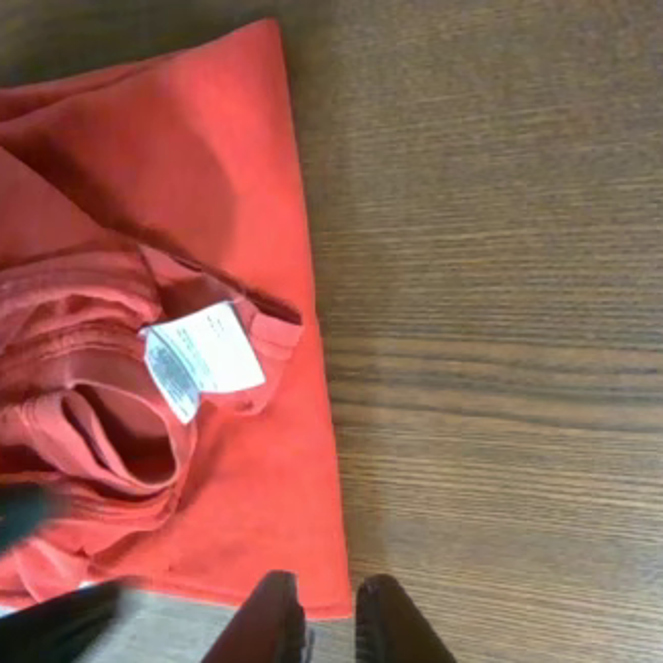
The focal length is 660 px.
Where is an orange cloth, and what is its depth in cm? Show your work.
Position in the image: (94, 194)
Opposite edges: (66, 81), (129, 579)
Size in the image = sqrt((129 - 66)^2 + (579 - 81)^2) = 502 px
Actual size: about 22.3 cm
Distance from the camera = focal length * actual size / size in the image = 660 * 22.3 / 502 = 29.3 cm
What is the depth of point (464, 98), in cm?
22.5
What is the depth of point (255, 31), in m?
0.237
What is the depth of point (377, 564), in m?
0.279
